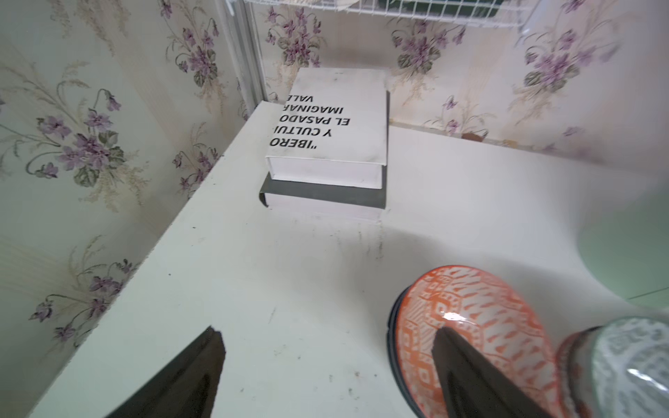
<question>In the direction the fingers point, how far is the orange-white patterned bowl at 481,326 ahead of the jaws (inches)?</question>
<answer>3.3</answer>
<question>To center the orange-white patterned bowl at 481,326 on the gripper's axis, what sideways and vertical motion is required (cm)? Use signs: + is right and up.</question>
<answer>(14.0, -10.4)</answer>
